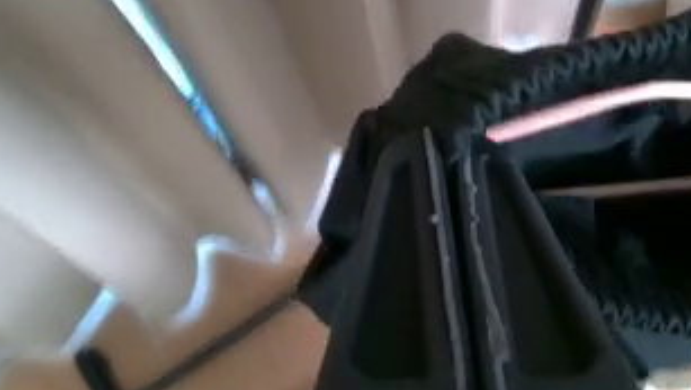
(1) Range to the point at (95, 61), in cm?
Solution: Roughly 74.2 cm.
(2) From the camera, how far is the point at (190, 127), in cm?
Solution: Roughly 89.0 cm.
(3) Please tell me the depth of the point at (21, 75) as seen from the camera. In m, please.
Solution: Roughly 0.749 m.
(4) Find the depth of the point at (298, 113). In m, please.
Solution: Roughly 1.082 m.
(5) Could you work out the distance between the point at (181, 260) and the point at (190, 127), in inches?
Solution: Roughly 15.3 in.
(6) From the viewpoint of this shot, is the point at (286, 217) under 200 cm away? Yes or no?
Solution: Yes.
